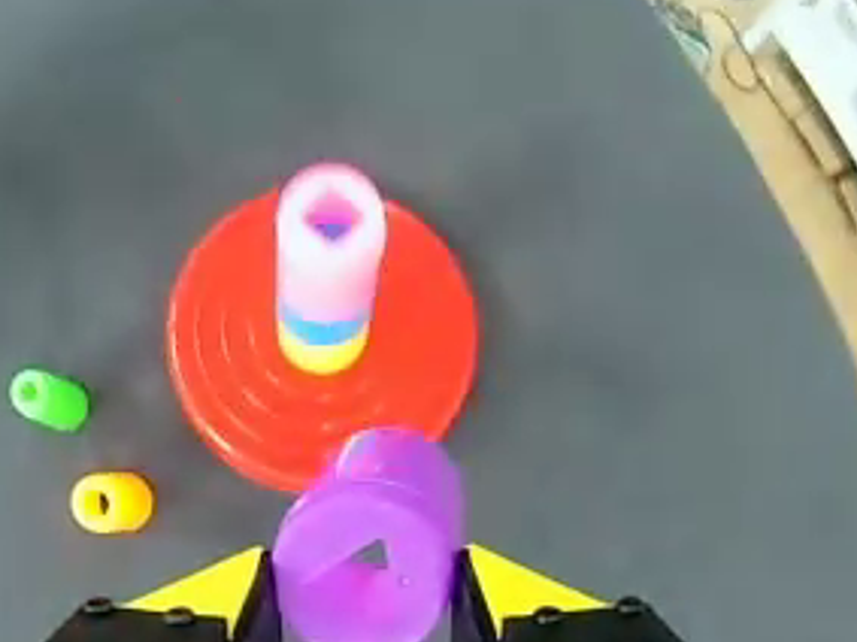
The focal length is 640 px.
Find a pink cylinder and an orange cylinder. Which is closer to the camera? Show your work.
Pink cylinder: at (334, 243), depth ≈ 20.2 cm
Orange cylinder: at (110, 504), depth ≈ 27.5 cm
Comparison: 20.2 < 27.5
Closer: pink cylinder
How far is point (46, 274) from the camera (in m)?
0.353
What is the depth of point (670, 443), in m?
0.367
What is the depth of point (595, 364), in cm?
37.4
